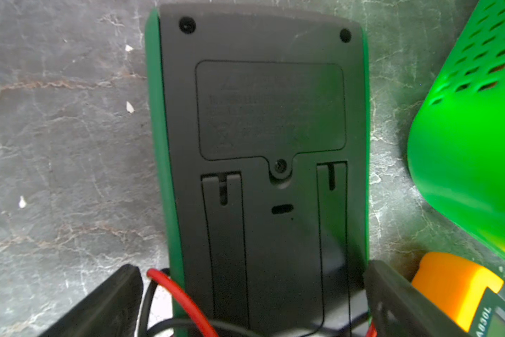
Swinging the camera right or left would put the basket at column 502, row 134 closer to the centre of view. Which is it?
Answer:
right
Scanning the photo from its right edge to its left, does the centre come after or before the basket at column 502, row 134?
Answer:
after
